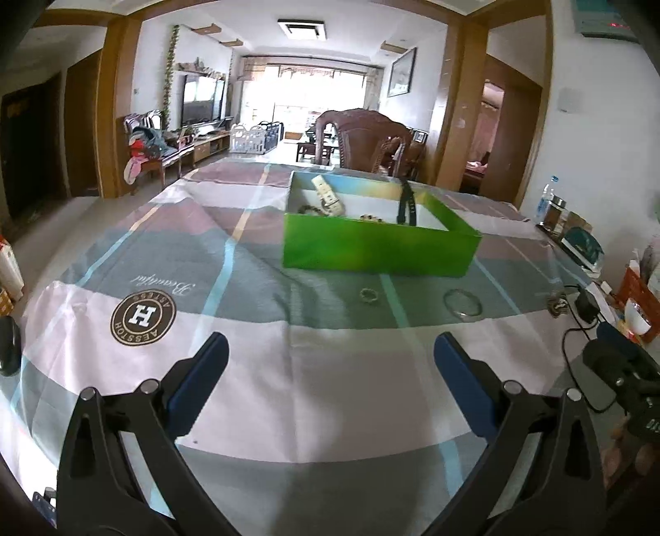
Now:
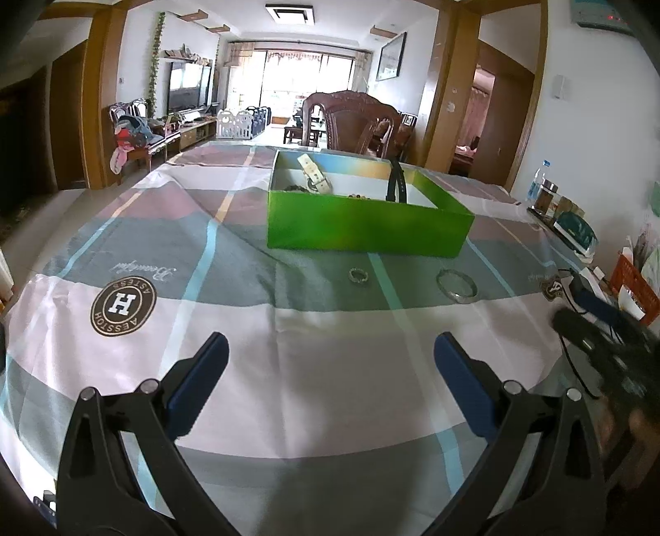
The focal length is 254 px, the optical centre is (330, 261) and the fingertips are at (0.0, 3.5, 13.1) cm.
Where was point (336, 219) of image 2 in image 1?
[348, 240]
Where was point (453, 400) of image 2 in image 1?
[454, 403]
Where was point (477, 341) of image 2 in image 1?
[481, 354]
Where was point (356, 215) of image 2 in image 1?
[368, 237]
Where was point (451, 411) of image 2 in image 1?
[454, 422]
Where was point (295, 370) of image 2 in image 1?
[308, 382]
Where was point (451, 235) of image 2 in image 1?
[458, 255]
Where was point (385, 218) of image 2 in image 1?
[395, 240]
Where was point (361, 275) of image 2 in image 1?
[372, 295]
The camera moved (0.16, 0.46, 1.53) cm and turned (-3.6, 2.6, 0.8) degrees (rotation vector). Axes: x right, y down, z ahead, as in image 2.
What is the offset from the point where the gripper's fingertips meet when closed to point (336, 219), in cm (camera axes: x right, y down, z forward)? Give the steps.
Match in image 1: (348, 240)
Lens distortion: small
Without the rotation = (348, 240) rotated by (3.6, -2.6, -0.8) degrees = (336, 224)
Shift in y = 224 − 219 = 5 px, too small to triangulate
Depth ≈ 28.2 cm
Right of the camera = (x − centre x) × depth ÷ focal length = (336 − 330) × 28.2 ÷ 254 = 0.7 cm
Down from the camera = (y − centre y) × depth ÷ focal length = (219 − 261) × 28.2 ÷ 254 = -4.7 cm
Offset = (right, down, depth) − fingertips = (0.7, -4.7, 28.2) − (0.0, 3.5, 13.1) = (0.7, -8.2, 15.1) cm
Would the fingertips close on that exact spot? no
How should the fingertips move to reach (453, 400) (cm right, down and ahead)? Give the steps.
Match in image 1: (454, 403)
Lens distortion: too large to triangulate
Depth ≈ 16.9 cm
Right of the camera ≈ 10.1 cm
Down from the camera ≈ 11.5 cm
Offset = (right, down, depth) − fingertips = (10.1, 11.5, 16.9) − (0.0, 3.5, 13.1) = (10.1, 8.0, 3.8) cm
Would the fingertips close on that exact spot? no
